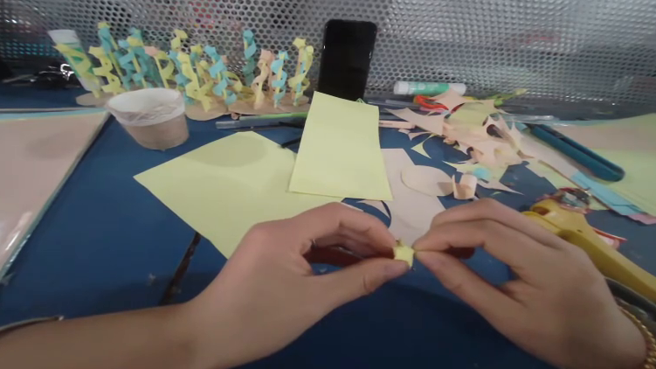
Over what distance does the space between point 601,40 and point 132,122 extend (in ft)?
2.217

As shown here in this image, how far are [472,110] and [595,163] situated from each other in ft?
0.550

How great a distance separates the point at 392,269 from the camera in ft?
0.553

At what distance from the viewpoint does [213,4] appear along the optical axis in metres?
0.317

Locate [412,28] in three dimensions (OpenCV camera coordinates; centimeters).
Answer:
(12.6, -30.1, 35.4)

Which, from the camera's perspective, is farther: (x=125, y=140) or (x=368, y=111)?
(x=368, y=111)

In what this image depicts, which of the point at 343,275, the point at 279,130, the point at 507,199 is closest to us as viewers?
the point at 343,275

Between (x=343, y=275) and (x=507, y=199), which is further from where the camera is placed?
(x=507, y=199)

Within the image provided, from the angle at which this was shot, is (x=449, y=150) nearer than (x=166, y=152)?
No

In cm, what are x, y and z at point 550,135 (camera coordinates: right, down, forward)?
(32.5, -9.7, 40.5)

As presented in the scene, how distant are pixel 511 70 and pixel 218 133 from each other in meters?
0.487

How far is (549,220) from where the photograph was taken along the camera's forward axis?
271mm

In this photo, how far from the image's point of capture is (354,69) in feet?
1.283

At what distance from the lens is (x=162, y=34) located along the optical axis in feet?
1.145

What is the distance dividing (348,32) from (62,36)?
0.397m

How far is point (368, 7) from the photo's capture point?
1.055 ft

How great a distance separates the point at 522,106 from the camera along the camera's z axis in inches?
19.21

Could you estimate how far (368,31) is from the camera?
1.135 feet

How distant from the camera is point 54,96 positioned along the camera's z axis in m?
0.384

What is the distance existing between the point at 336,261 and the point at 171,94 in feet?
0.909

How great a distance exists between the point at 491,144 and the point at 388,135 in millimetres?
130

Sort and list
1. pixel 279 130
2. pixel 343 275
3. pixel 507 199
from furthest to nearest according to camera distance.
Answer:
pixel 279 130 → pixel 507 199 → pixel 343 275

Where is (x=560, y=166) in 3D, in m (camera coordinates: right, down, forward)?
(0.296, -0.034, 0.365)
